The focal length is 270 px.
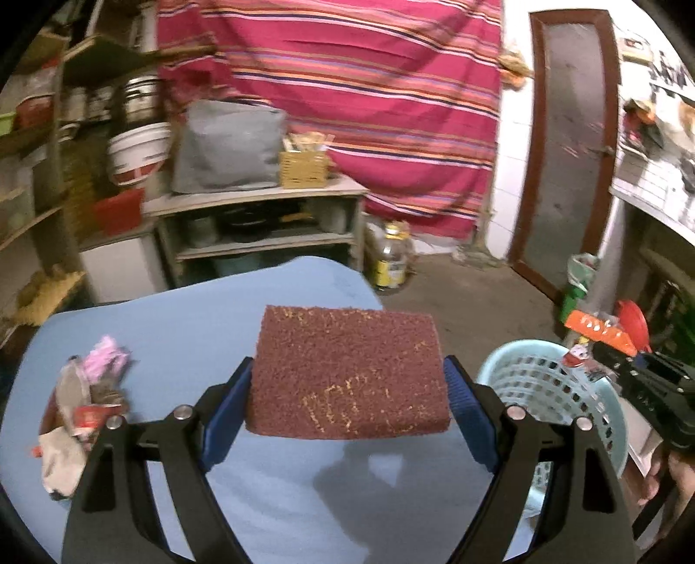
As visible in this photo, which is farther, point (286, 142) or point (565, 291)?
point (565, 291)

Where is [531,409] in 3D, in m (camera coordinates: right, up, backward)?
(0.304, -0.207, -0.330)

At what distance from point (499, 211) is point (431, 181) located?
0.63m

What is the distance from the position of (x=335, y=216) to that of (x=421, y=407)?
93.9 cm

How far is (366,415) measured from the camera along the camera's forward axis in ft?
0.29

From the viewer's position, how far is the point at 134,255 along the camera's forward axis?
2.240ft

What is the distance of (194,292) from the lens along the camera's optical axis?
0.41 m

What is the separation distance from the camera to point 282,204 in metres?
1.00

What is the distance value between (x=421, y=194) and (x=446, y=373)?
143.6cm

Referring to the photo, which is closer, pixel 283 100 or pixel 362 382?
pixel 362 382

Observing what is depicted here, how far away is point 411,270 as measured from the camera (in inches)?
58.63

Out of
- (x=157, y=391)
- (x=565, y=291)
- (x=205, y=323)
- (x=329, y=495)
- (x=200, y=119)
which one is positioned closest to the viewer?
(x=329, y=495)

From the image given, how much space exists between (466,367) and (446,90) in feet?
4.44

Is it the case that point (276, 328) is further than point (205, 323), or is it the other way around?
point (205, 323)

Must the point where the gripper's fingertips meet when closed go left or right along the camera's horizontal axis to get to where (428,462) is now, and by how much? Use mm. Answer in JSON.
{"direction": "right", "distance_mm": 74}

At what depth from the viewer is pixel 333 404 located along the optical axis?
0.09 meters

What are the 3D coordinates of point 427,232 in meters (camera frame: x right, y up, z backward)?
(0.475, 0.316, -1.536)

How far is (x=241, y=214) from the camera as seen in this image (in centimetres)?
93.0

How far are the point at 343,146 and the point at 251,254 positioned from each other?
0.66 m

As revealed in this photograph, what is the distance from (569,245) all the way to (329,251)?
135.8 cm

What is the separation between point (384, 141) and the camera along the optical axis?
117.0cm

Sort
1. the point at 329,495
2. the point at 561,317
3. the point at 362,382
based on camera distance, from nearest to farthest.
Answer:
the point at 362,382
the point at 329,495
the point at 561,317

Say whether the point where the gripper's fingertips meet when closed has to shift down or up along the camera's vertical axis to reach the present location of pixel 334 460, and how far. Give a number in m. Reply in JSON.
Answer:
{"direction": "down", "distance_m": 0.124}

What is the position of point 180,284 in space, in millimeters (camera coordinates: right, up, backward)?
(-648, 2, -889)

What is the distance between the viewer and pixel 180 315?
0.36 metres

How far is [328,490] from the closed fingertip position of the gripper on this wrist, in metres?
0.15

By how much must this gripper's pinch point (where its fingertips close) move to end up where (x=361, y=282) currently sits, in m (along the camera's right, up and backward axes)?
(0.026, 0.040, -0.370)
